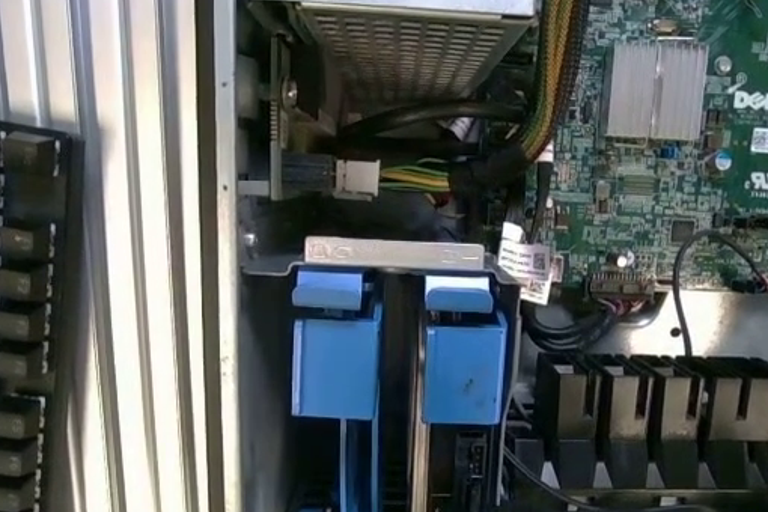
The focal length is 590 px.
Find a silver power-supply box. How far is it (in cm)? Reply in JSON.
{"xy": [416, 9], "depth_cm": 12.6}
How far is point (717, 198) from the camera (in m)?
0.283
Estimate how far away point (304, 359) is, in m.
0.148
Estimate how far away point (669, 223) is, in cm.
28.4
